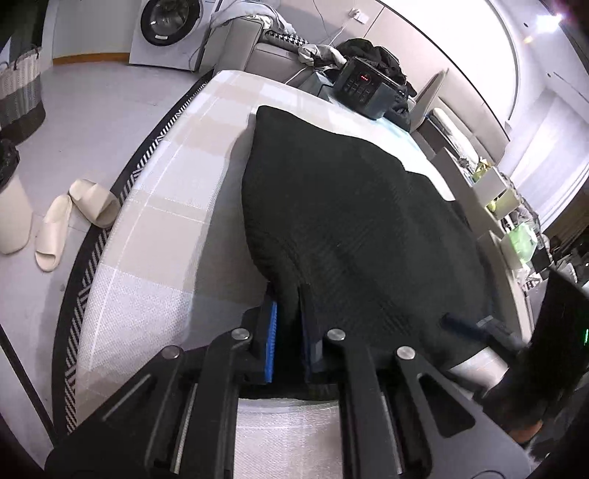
Operator: Which is closer: the spot at column 235, row 275, the spot at column 314, row 82? Use a full sentence.
Robot: Comparing the spot at column 235, row 275 with the spot at column 314, row 82, the nearer to the camera is the spot at column 235, row 275.
Operator: Give me the depth of the spot at column 457, row 97. I need it in meters. Use a full sentence.
Robot: From the lens, the spot at column 457, row 97 is about 2.008 metres away.
Operator: The spot at column 182, row 197 or the spot at column 257, row 69, farther from camera? Use a full sentence.
Robot: When the spot at column 182, row 197 and the spot at column 257, row 69 are compared by camera distance, the farther is the spot at column 257, row 69.
Operator: does the spot at column 230, row 222 sit closer to the lens than the spot at column 294, row 387 does
Robot: No
